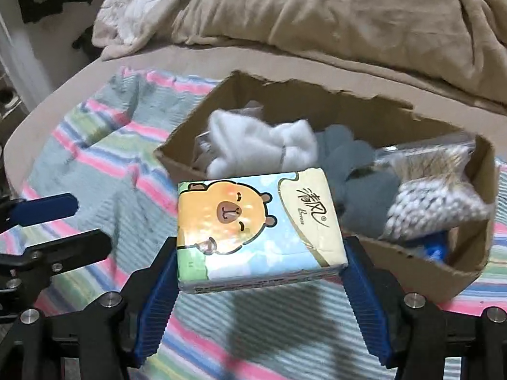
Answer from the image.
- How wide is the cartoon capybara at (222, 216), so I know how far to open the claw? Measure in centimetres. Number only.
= 3.8
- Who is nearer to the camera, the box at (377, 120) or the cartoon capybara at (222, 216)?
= cartoon capybara
